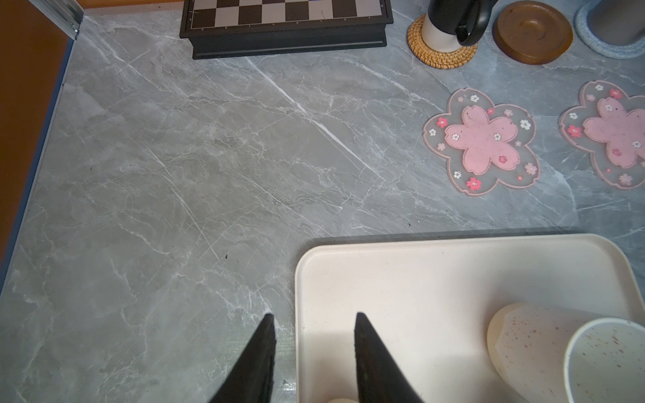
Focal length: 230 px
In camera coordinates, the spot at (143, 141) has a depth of 13.3 inches.
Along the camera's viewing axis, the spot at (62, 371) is 10.3 inches out.
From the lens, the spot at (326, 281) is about 10.8 inches away.
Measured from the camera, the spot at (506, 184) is 11.7 inches away.
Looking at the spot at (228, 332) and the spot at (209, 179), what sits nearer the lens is the spot at (228, 332).
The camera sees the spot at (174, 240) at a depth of 11.7 inches.
